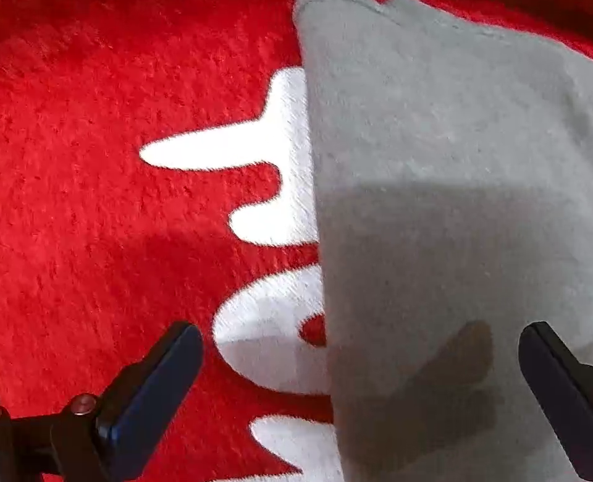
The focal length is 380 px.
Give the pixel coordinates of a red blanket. (79, 114)
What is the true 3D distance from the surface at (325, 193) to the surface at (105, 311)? About 13.8 centimetres
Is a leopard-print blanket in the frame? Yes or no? No
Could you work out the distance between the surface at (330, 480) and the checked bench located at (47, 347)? I can't find the checked bench in this picture.
